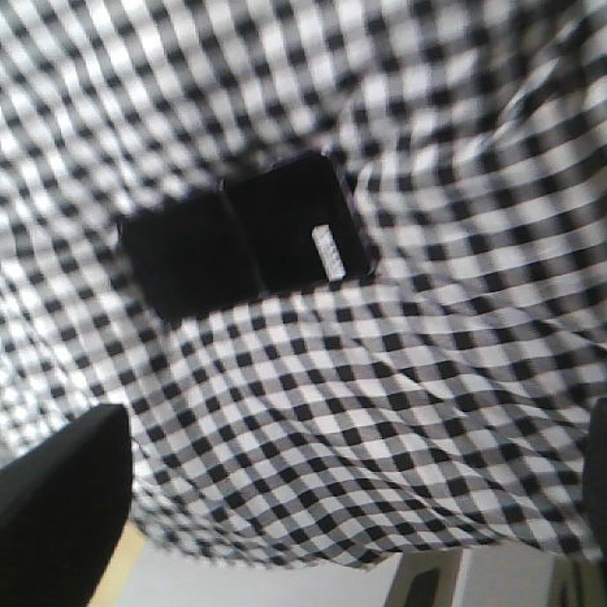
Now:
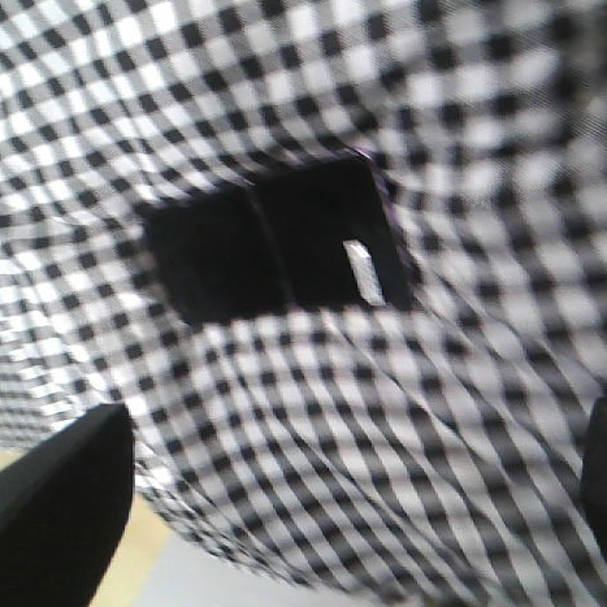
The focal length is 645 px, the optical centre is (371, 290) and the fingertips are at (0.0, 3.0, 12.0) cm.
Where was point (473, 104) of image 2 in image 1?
[415, 100]
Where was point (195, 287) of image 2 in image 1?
[169, 285]
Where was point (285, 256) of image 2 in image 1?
[256, 248]
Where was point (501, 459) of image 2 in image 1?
[457, 402]
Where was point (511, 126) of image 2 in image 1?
[446, 117]
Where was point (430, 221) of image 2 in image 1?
[384, 200]
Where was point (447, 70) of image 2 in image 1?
[393, 73]
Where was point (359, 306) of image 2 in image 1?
[325, 284]
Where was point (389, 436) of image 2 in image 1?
[359, 396]
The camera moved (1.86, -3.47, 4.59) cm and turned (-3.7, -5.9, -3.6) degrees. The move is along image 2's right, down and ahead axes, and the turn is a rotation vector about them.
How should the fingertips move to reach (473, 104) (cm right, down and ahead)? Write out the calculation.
Match in image 1: (415, 100)
Lens distortion: small
With the camera's turn undone = (415, 100) rotated by (3.7, 5.9, 3.6) degrees = (498, 56)
Parallax in y = 56 − 104 = -48 px
Pixels from centre = 56 − 290 = -234 px
Depth = (focal length × move down − pixels from centre × move ahead) / parallax = (645 × (-3.47) − (-234) × 4.59) / (-48) = (-2238.15 − (-1074.06)) / (-48) = -1164.09 / (-48) = 24.3 cm
Right of the camera = (x − centre x) × depth / focal length = (473 − 371) × 24.3 / 645 = 3.8 cm
Down from the camera = (y − centre y) × depth / focal length = (104 − 290) × 24.3 / 645 = -7.0 cm
Offset = (right, down, depth) − fingertips = (3.8, -7.0, 24.3) − (0.0, 3.0, 12.0) = (3.8, -10.0, 12.3) cm
Between the fingers? no
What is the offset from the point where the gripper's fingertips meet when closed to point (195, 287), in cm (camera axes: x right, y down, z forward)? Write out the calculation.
Match in image 1: (169, 285)
Lens distortion: small
With the camera's turn undone = (169, 285) rotated by (3.7, 5.9, 3.6) degrees = (241, 234)
Parallax in y = 234 − 287 = -53 px
Pixels from centre = 234 − 290 = -56 px
Depth = (focal length × move down − pixels from centre × move ahead) / parallax = (645 × (-3.47) − (-56) × 4.59) / (-53) = (-2238.15 − (-257.04)) / (-53) = -1981.11 / (-53) = 37.4 cm
Right of the camera = (x − centre x) × depth / focal length = (195 − 371) × 37.4 / 645 = -10.2 cm
Down from the camera = (y − centre y) × depth / focal length = (287 − 290) × 37.4 / 645 = -0.2 cm
Offset = (right, down, depth) − fingertips = (-10.2, -0.2, 37.4) − (0.0, 3.0, 12.0) = (-10.2, -3.2, 25.4) cm
Between the fingers? no
